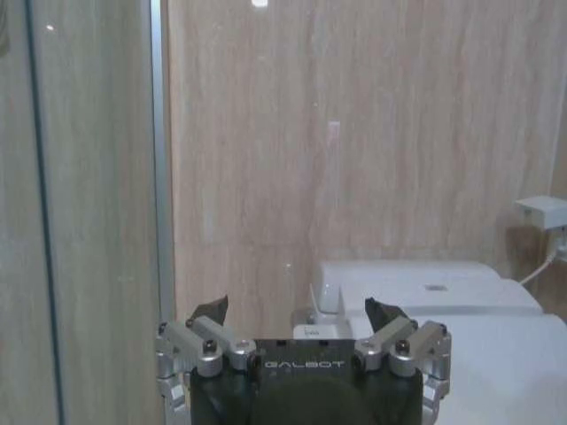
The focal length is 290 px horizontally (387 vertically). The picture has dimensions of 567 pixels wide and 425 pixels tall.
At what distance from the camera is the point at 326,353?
0.471 feet

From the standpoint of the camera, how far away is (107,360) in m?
0.56

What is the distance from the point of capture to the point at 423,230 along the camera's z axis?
2.645ft

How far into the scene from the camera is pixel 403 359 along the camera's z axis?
0.415ft

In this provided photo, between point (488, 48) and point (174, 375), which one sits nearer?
point (174, 375)

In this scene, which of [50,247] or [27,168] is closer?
[27,168]

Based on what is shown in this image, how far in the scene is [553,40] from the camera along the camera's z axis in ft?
2.57

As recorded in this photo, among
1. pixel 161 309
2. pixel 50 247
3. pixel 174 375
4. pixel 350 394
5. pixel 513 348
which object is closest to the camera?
pixel 350 394

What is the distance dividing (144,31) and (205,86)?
158 millimetres

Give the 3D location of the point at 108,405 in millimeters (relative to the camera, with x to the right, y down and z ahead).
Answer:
(-359, 286, 575)

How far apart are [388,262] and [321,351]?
0.63 m

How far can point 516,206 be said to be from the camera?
0.76m

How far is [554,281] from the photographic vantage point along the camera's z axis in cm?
80.5

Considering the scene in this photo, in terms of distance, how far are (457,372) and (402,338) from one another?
0.36m

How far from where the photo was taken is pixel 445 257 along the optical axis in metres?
0.82

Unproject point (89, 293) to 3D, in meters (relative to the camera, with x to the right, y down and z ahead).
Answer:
(-0.332, 0.097, 0.479)

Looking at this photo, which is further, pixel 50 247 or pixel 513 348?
pixel 513 348

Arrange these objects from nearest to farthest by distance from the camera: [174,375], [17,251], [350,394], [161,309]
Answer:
[350,394] → [174,375] → [17,251] → [161,309]

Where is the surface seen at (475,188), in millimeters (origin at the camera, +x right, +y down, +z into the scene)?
(529, -60, 802)

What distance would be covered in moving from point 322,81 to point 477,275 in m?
0.50

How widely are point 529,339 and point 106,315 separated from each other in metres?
0.74

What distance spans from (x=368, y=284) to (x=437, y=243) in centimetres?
35.3

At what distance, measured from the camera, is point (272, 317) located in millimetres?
795
